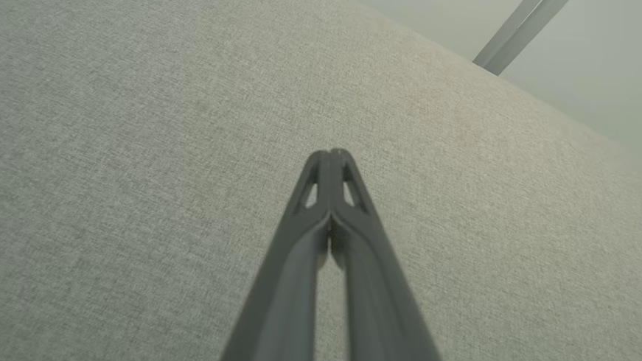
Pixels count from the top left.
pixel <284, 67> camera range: 27.6cm
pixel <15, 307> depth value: 14.0cm
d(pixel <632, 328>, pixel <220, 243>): 29.9cm
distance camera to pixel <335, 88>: 28.7cm
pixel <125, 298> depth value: 15.7cm
